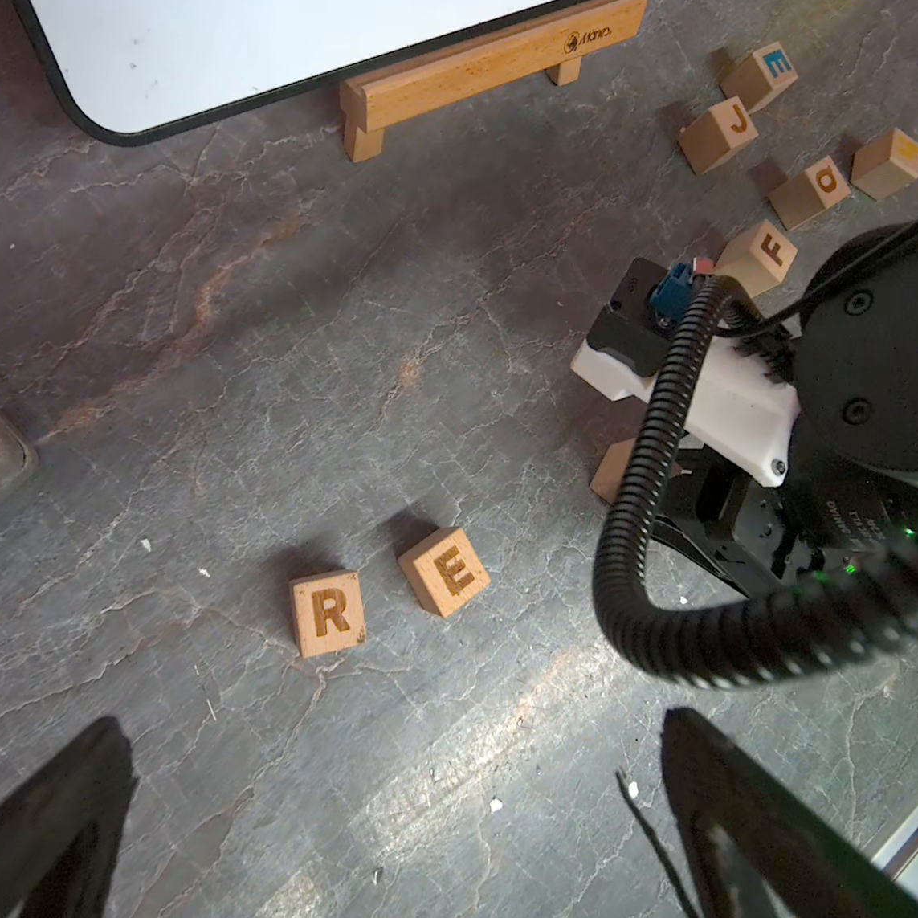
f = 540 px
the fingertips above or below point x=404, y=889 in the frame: above
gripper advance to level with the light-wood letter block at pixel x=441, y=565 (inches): 5.5
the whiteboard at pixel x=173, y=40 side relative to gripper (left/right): left
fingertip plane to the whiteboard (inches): 7.6
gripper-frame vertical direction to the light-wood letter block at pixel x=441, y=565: down
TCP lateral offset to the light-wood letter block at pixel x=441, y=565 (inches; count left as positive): -0.8
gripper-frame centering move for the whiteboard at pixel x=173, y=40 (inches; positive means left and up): (3.5, 4.8)
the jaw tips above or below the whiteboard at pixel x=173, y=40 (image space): below
